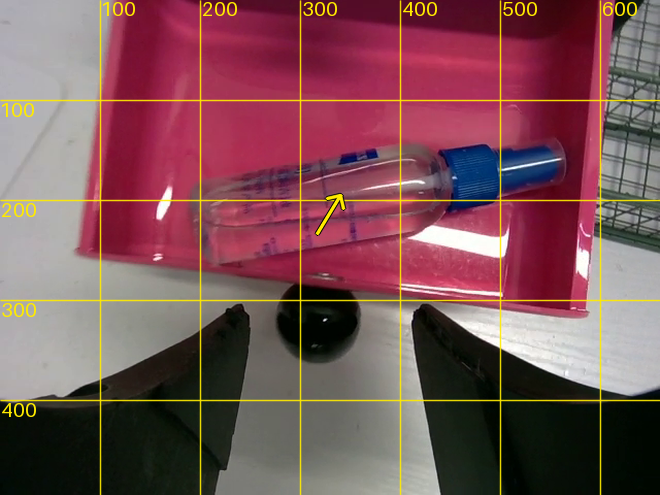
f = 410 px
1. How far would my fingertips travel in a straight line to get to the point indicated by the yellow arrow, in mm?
Around 43 mm
